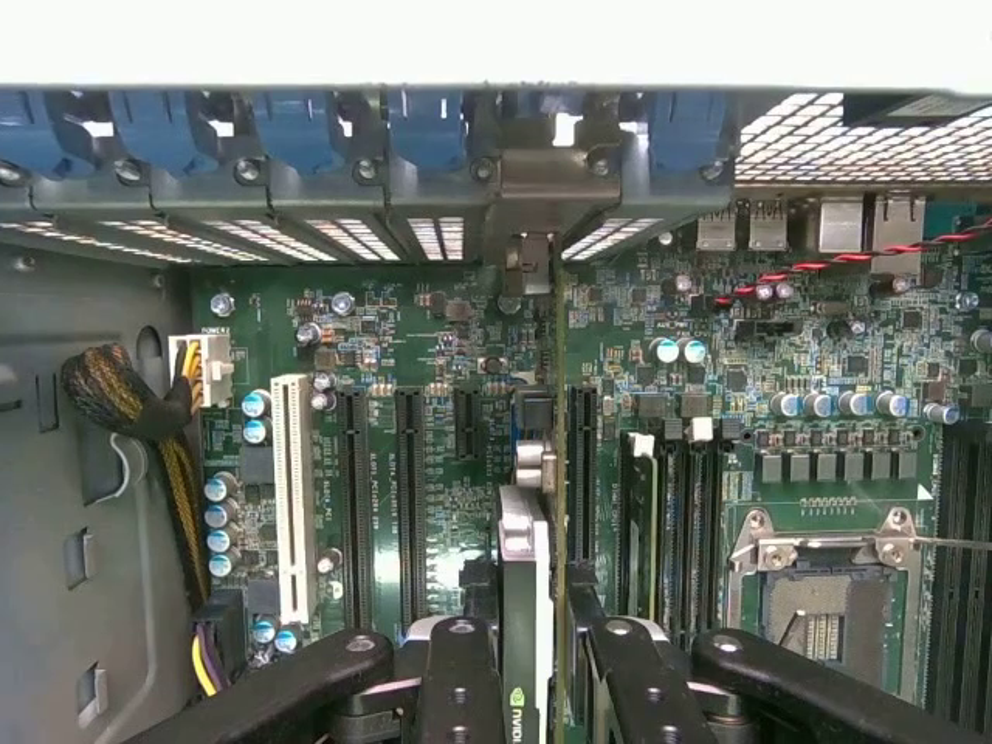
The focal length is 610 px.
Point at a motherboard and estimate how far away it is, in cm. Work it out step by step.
Position in the image: (763, 409)
Edges: (202, 440), (940, 474)
Apparent size = sqrt((940 - 202)^2 + (474 - 440)^2) = 739 px
Actual size: about 27.4 cm
Distance = focal length * actual size / apparent size = 610 * 27.4 / 739 = 22.6 cm
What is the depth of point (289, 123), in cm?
9.1
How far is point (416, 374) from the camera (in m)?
0.22
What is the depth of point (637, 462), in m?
0.21
